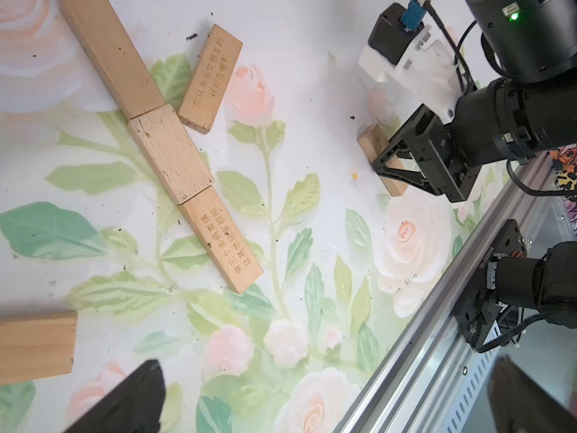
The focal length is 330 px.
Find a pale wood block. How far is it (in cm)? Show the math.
Position in the image: (89, 12)
Endpoints: (92, 61), (130, 39)
Apparent span = sqrt((130 - 92)^2 + (61 - 39)^2) = 44 px
Real span ≈ 2.6 cm
Distance = focal length * real span / apparent span = 330 * 2.6 / 44 = 19.5 cm
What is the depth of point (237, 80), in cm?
27.5
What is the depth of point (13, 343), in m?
0.173
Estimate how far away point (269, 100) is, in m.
0.292
